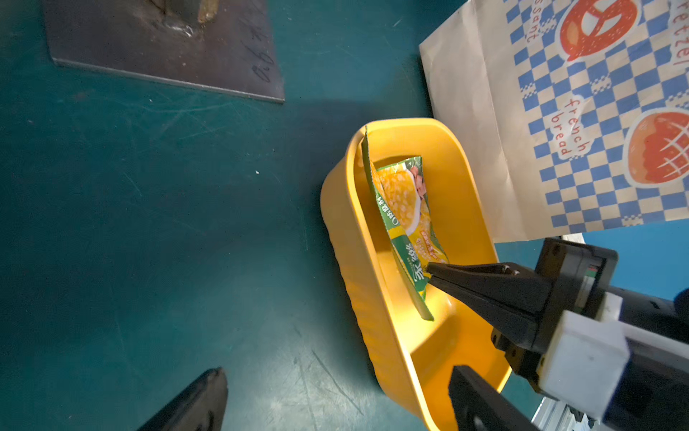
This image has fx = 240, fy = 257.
Aligning the TCP with the cream checkered paper bag seen at 558,86 requires a shift to the right.
To line the gripper up with the metal base plate seen at 120,38, it needs to move 0.14 m left.
The metal base plate seen at 120,38 lies at roughly 0.15 m from the camera.
Along the tool axis, the cream checkered paper bag seen at 558,86 sits beyond the tool tip by 0.21 m.
In the eye-in-hand camera, the up/down gap between the gripper's aim and the cream checkered paper bag seen at 558,86 is 0.10 m up.
